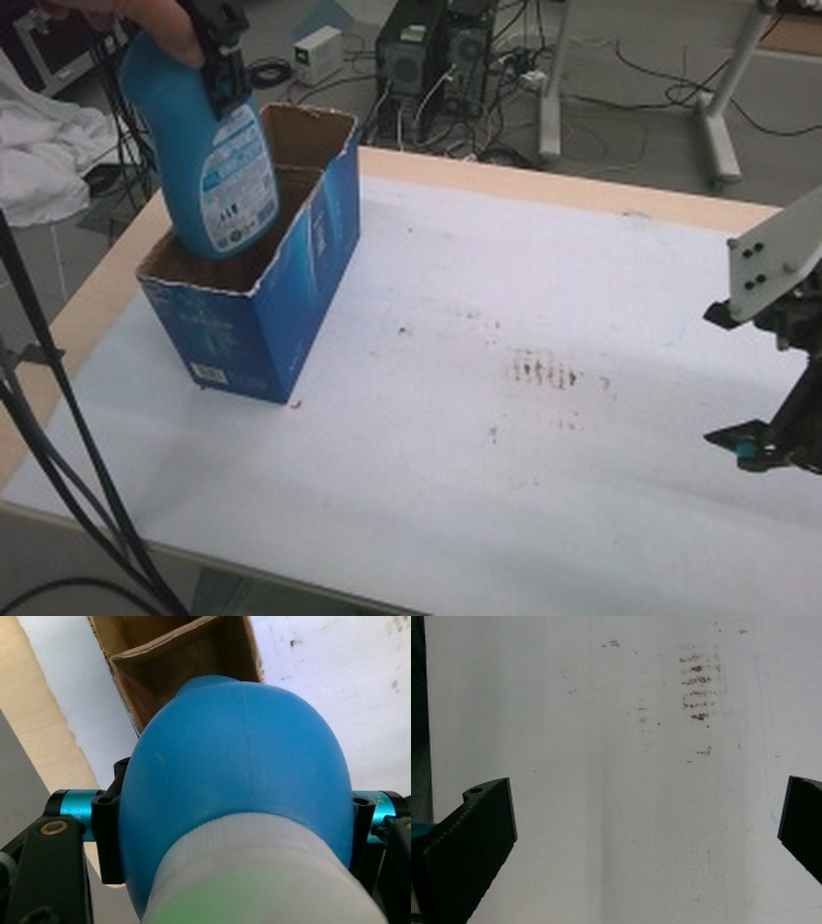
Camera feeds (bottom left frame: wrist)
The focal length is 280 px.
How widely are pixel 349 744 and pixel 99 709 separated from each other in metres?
0.332

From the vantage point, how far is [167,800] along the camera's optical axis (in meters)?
0.069

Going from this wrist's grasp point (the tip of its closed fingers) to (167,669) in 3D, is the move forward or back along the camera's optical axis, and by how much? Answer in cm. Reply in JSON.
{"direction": "forward", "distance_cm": 22.5}

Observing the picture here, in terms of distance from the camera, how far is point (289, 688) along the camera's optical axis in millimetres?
355

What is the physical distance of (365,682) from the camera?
0.358 metres

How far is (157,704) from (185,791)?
0.907 feet

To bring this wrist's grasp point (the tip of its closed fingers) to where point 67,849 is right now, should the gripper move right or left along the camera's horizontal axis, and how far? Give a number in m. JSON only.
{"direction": "left", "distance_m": 0.038}

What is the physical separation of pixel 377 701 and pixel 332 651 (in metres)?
0.091

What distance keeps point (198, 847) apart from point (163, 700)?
31.0 cm

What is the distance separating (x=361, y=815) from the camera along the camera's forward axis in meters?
0.086

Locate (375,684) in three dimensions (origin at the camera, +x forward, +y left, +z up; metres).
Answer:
(0.359, -0.215, 0.108)

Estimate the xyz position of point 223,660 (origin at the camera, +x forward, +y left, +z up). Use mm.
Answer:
(331, -20, 131)

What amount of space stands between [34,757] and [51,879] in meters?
0.362

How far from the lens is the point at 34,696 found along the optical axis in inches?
13.19

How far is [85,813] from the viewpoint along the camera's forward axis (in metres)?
0.085

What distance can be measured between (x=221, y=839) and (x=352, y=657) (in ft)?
1.228

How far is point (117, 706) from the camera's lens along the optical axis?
34.5cm

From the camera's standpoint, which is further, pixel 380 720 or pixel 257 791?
pixel 380 720

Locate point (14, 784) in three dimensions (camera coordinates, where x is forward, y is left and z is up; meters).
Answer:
(1.051, 0.748, -0.058)

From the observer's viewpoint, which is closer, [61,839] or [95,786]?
[61,839]

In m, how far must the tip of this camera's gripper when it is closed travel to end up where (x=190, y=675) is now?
0.260

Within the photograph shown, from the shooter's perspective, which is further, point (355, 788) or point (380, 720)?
point (355, 788)

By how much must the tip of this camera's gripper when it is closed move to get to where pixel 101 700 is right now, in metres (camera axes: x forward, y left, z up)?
(0.229, 0.135, 0.094)

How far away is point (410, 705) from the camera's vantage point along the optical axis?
368 mm

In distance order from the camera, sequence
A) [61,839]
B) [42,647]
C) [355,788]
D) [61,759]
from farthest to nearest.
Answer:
[355,788] → [61,759] → [42,647] → [61,839]

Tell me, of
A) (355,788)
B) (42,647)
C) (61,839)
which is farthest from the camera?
(355,788)

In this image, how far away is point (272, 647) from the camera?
0.341 meters
